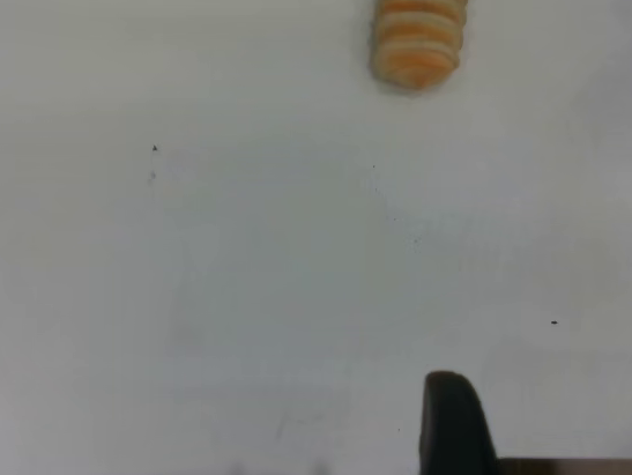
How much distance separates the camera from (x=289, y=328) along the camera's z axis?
47.2 cm

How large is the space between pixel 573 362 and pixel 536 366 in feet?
0.085

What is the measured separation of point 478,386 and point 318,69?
0.256 meters

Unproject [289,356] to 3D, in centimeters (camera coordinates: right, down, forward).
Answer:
(-1.8, 7.9, 46.6)

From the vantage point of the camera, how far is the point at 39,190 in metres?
0.490

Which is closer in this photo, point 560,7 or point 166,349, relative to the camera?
point 166,349

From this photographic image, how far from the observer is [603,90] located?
0.541 m

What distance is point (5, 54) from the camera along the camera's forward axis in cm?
51.9

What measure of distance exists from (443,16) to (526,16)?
0.092 metres

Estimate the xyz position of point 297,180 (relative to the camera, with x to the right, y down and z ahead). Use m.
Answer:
(-0.013, -0.040, 0.504)

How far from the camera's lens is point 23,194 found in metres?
0.488

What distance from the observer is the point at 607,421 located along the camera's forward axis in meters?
0.467

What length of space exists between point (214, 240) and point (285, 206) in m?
0.056

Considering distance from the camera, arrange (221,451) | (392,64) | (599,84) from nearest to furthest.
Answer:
(221,451)
(392,64)
(599,84)

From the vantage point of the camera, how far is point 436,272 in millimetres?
490

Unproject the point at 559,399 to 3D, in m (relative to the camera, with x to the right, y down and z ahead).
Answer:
(0.162, 0.108, 0.469)

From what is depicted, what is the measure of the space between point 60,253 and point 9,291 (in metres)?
0.040

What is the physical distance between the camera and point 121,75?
520 millimetres

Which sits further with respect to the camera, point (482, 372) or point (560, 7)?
point (560, 7)

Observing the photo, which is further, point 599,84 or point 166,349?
point 599,84

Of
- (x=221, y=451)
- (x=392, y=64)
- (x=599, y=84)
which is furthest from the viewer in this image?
(x=599, y=84)

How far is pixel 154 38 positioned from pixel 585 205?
336 millimetres

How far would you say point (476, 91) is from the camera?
1.754ft
